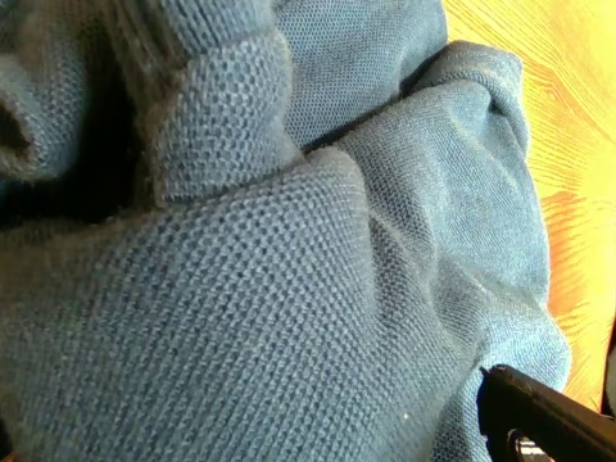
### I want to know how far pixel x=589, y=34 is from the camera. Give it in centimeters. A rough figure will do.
~46 centimeters

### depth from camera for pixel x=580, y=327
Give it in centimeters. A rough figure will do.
~47 centimeters

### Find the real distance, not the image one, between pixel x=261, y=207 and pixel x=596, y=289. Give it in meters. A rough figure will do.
~0.60 meters

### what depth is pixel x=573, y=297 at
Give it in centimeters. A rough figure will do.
~44 centimeters

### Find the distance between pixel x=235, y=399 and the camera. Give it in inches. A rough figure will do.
~2 inches

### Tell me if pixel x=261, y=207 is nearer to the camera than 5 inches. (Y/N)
Y

